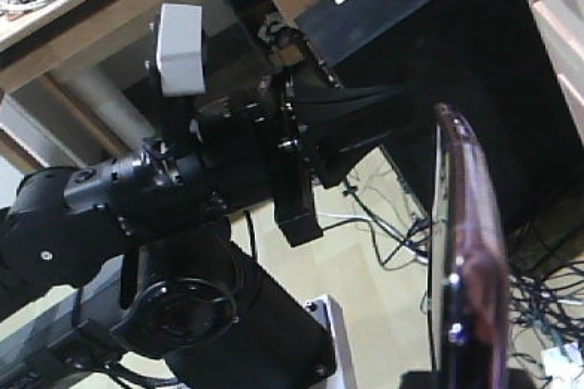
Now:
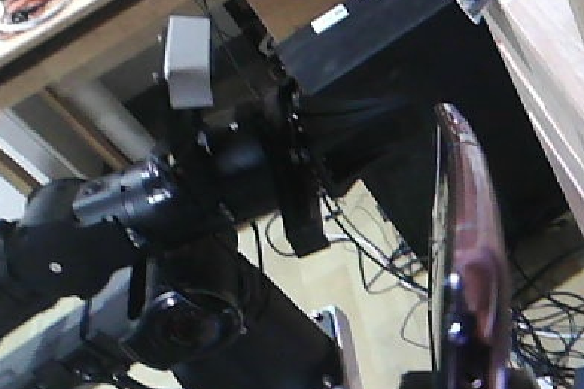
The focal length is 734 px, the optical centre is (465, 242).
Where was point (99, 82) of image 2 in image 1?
[98, 69]
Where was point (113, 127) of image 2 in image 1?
[114, 114]
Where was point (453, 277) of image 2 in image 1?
moved
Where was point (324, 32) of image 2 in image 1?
[345, 2]
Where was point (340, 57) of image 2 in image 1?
[366, 25]
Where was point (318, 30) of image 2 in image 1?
[339, 1]
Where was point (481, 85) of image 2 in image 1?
[505, 53]
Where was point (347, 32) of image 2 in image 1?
[371, 1]
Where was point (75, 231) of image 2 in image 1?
moved
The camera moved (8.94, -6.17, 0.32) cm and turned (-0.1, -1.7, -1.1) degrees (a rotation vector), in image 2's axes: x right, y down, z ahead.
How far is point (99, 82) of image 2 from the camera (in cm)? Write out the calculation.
Same point in image 1: (98, 69)
Lens distortion: small
Without the rotation = (98, 69) rotated by (0.1, 1.7, 1.1) degrees = (128, 63)
Shift in x = 128 − 99 = 29 px
Pixels from centre = 128 − 465 = -337 px
Depth = (focal length × move right − pixels from centre × move ahead) / shift = (734 × 8.94 − (-337) × 0.32) / 29 = (6561.96 − (-107.84)) / 29 = 6669.8 / 29 = 230.0 cm
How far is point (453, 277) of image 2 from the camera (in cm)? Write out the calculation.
Same point in image 1: it moved, so can't triangulate
Depth by eye ≈ 10.4 cm
